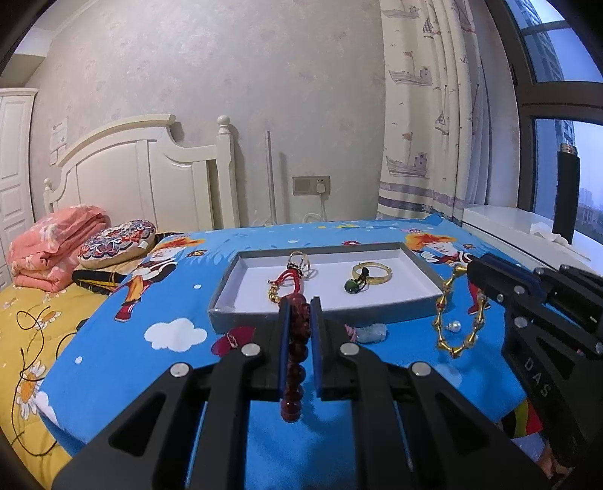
Estimate the distance between the camera and the point at [312, 186]. -> approximately 107 centimeters
Estimate the distance between the camera and the green bead at pixel [352, 286]. -> approximately 31 centimeters
Estimate the distance between the camera and the dark red brooch at pixel [234, 339]. -> approximately 21 centimeters
Estimate the distance between the camera and the blue cartoon cloth at pixel [158, 362]. -> approximately 19 centimeters
Estimate the distance between the camera and the pearl at pixel [456, 326]. -> approximately 21 centimeters
Estimate the distance between the camera and the point at [237, 256]. -> approximately 38 centimeters
Report the depth value at the point at [486, 164]. -> approximately 55 centimeters
Estimate the distance between the camera and the point at [426, 345]. -> approximately 21 centimeters
